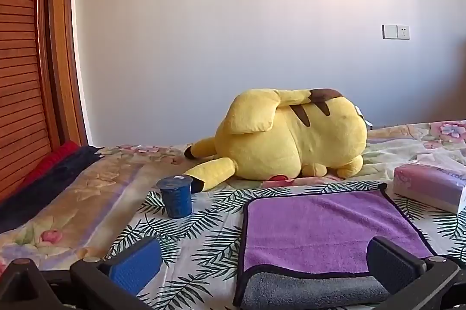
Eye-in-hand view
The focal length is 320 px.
Query: Which of the yellow plush toy and the purple towel is at the front, depth-wise?
Result: The purple towel.
Query: Out of the grey underside and the pink-and-white tissue pack, which is closer in?
Result: The grey underside.
Query: Would a 3 inches slot accommodate the yellow plush toy widthwise?
Result: Nope.
Query: Between the yellow plush toy and the small blue cup, which object is physically bigger?
Result: The yellow plush toy.
Query: Which of these two is further from the camera: the small blue cup, the leaf-print cloth?
Result: The small blue cup.
